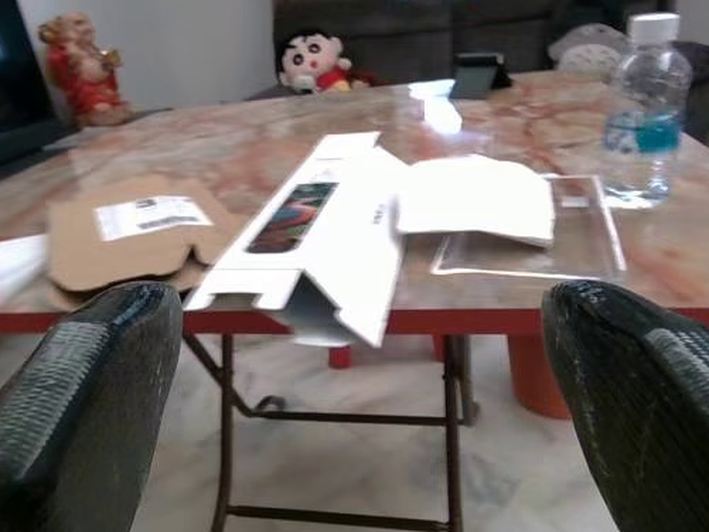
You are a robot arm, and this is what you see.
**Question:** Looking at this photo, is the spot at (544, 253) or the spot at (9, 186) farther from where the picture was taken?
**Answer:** The spot at (9, 186).

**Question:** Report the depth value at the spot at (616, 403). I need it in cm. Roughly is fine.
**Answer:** 8 cm.

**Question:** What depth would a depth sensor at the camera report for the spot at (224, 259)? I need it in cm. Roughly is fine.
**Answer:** 35 cm.

